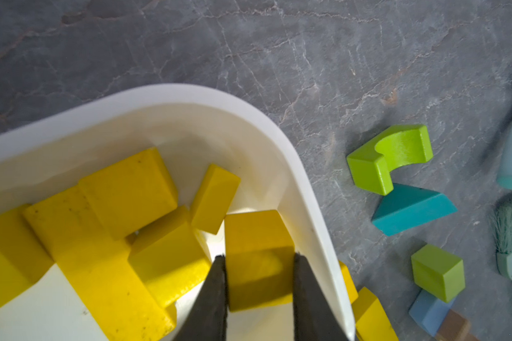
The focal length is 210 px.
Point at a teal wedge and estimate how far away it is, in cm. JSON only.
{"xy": [412, 208], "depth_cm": 17.2}
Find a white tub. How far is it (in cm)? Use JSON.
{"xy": [277, 135], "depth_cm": 8.4}
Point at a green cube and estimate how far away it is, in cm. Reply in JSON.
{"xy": [439, 271], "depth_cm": 19.1}
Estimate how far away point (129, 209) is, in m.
0.098
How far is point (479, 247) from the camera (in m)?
0.259
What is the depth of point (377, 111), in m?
0.183
